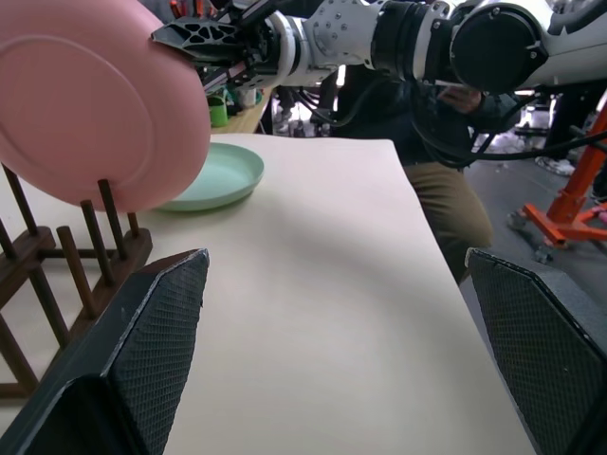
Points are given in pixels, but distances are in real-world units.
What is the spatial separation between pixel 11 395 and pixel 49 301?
0.195 ft

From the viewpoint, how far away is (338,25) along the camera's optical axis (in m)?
0.34

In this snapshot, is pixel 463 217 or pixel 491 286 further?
pixel 463 217

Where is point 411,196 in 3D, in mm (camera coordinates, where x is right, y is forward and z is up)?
(144, 508, 45)

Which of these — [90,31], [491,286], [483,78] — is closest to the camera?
[491,286]

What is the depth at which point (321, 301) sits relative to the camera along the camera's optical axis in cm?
32.7

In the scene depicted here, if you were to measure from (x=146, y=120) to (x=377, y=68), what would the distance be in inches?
8.37

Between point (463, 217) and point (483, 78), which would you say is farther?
point (463, 217)

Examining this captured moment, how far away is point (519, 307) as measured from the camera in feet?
0.26

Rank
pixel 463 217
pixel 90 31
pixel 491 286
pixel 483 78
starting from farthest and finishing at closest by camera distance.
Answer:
pixel 463 217
pixel 483 78
pixel 90 31
pixel 491 286

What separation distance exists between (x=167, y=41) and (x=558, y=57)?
26.9 cm

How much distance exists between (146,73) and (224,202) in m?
0.23

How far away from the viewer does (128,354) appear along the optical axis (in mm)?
60

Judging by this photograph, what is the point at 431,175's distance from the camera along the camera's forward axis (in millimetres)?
1004

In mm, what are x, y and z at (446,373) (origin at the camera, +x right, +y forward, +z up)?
(101, 268, -103)

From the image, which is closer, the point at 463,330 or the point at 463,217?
the point at 463,330

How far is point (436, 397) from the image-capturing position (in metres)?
0.25

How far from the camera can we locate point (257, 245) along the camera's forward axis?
397 millimetres

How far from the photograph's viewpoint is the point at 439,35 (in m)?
0.30

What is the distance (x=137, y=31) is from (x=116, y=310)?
22.5 cm

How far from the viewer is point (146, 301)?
0.224 feet

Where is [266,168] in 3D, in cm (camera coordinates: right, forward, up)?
(-5.8, 57.4, 9.4)

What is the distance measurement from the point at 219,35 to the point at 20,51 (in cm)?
12.8
